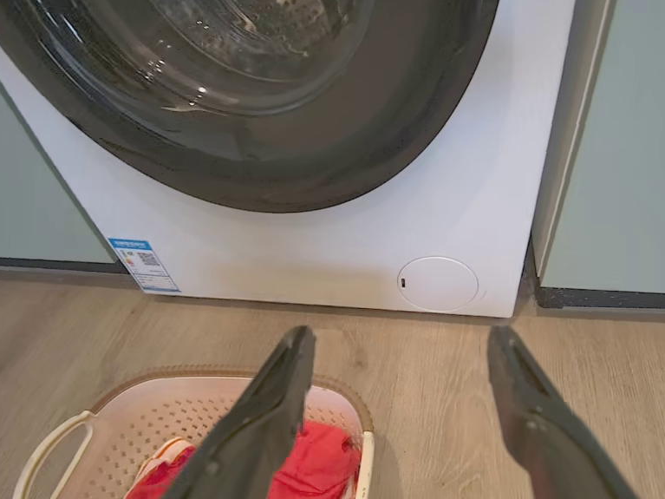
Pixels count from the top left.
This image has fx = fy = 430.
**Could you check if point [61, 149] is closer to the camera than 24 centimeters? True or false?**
false

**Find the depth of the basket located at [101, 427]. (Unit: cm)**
45.3

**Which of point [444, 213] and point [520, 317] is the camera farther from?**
point [520, 317]

